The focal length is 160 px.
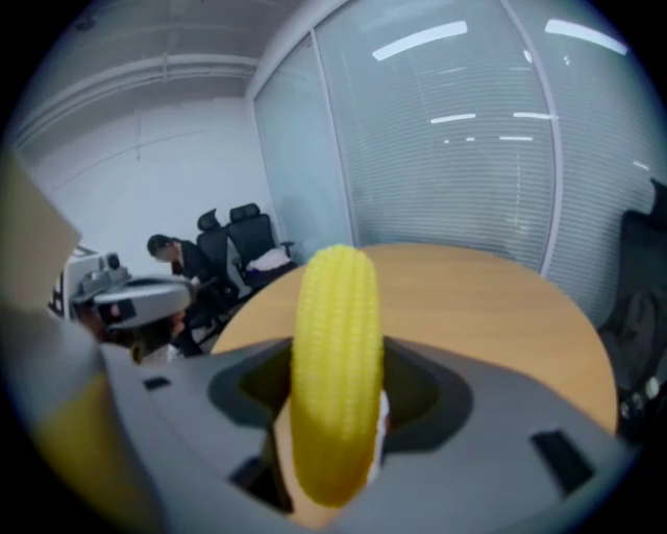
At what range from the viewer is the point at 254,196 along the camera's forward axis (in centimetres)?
168.0

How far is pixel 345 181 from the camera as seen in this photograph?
3.111 feet

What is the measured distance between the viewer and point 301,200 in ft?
4.46

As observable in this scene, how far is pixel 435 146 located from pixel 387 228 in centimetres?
49.6

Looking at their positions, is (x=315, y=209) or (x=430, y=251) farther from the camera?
(x=315, y=209)

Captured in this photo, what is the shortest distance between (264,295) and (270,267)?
46.06 inches

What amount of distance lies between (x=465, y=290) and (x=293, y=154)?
149.0 centimetres

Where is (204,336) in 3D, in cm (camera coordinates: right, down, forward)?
(-139.6, 78.4, 128.2)

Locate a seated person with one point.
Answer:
[182,256]

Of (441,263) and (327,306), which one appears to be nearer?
(327,306)

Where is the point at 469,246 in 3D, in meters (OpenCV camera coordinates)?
(0.622, -0.074, 0.604)

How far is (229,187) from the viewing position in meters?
1.48

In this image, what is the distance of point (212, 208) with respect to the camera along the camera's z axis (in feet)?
4.63

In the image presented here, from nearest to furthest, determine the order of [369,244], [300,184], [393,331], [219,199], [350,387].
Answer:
[350,387] → [393,331] → [369,244] → [300,184] → [219,199]

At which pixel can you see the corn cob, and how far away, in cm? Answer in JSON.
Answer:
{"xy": [334, 366], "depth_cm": 6.8}

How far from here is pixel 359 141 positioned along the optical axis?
0.76 meters

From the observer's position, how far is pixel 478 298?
1.044 feet

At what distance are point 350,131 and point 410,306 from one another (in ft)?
3.18

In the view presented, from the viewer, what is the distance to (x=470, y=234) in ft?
1.91
